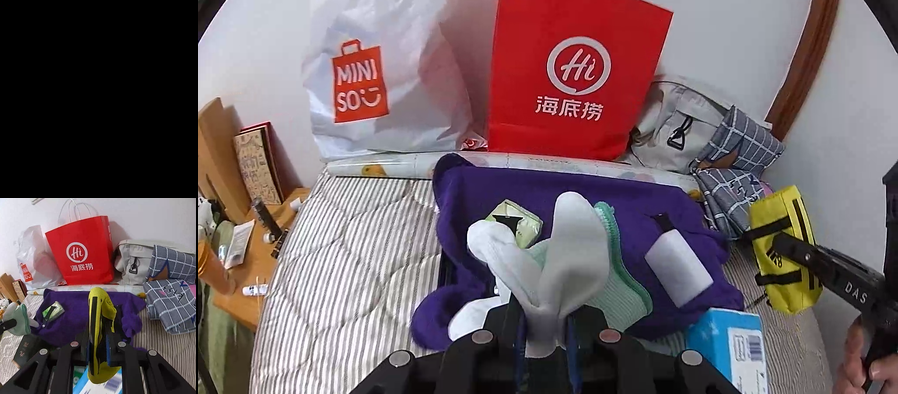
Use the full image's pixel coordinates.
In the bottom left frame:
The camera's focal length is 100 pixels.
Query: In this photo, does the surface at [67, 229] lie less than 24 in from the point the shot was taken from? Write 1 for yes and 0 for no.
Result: 1
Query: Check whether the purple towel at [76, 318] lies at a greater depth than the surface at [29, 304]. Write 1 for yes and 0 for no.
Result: 0
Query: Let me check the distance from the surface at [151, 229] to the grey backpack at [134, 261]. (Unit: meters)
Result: Around 0.194 m.
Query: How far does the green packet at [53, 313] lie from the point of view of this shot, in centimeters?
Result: Around 32.7 cm.
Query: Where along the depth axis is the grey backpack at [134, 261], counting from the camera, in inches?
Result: Around 13.2 in.
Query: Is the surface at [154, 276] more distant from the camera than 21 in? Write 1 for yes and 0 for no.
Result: 0
